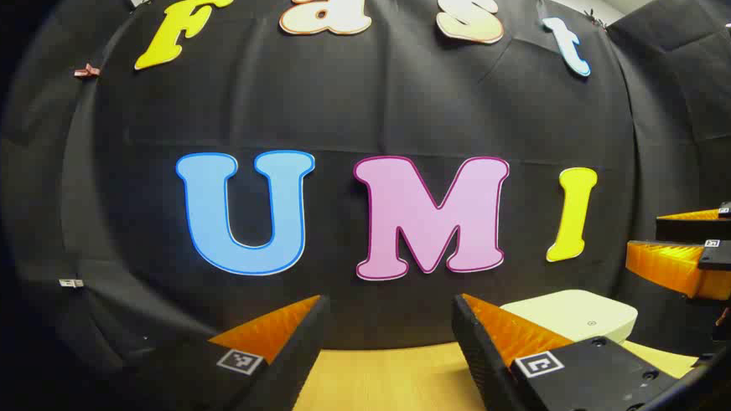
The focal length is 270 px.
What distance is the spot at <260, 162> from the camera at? Roughly 55.9 cm.
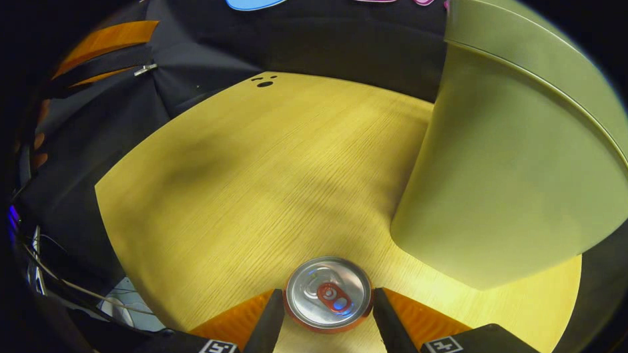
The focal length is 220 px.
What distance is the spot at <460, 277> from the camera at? Roughly 16.7 cm.
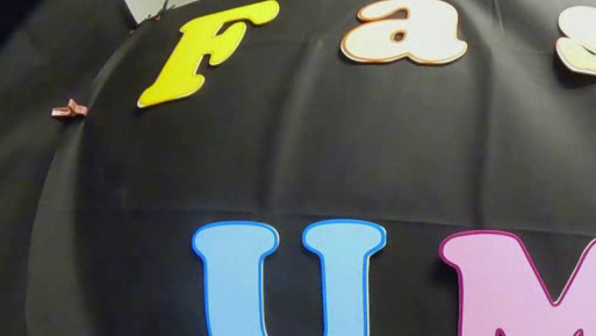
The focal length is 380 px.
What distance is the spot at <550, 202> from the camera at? Roughly 48.6 cm.
